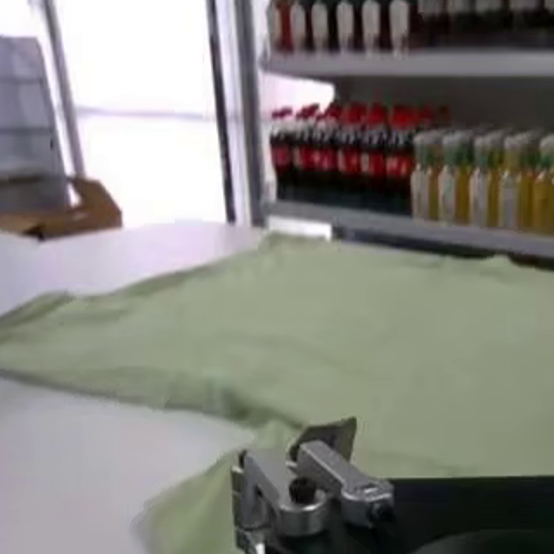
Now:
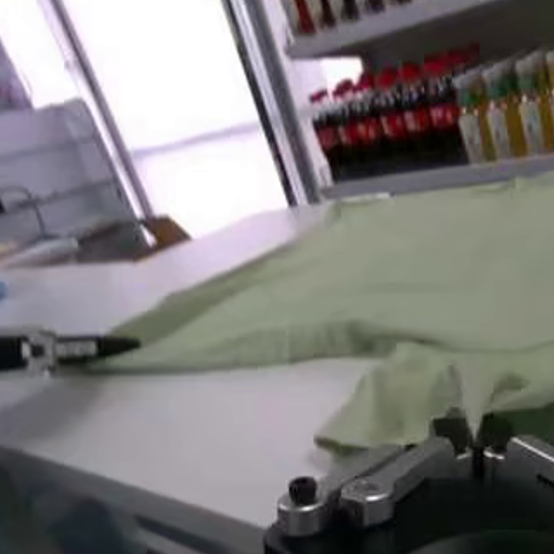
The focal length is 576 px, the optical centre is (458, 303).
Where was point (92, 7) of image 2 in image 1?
out of view
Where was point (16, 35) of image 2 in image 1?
out of view
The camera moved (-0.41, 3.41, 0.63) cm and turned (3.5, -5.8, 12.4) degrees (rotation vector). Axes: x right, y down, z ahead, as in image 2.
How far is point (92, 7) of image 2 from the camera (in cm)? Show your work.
Match in image 1: out of view, so can't triangulate
Depth by eye: about 257.3 cm
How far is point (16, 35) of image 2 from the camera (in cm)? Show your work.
Match in image 1: out of view, so can't triangulate
Depth by eye: about 289.2 cm
